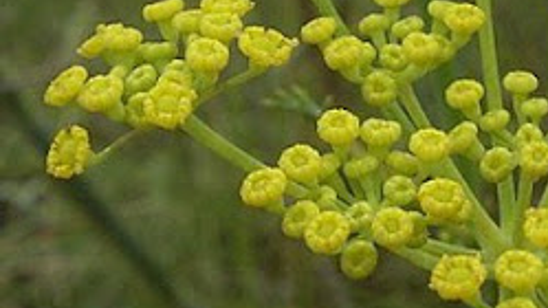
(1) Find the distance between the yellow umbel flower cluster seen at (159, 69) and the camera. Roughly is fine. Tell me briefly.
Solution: Somewhere near 15 centimetres.
